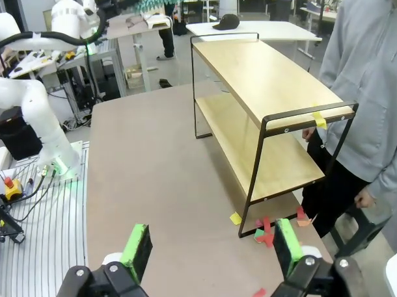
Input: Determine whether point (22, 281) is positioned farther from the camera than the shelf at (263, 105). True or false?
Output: True
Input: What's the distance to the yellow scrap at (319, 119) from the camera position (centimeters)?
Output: 34.9 centimeters
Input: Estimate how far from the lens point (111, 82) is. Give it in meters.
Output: 2.626 meters
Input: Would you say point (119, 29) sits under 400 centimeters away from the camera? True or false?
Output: True
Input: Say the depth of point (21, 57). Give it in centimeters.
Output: 309.4 centimeters
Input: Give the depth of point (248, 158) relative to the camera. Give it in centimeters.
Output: 53.3 centimeters
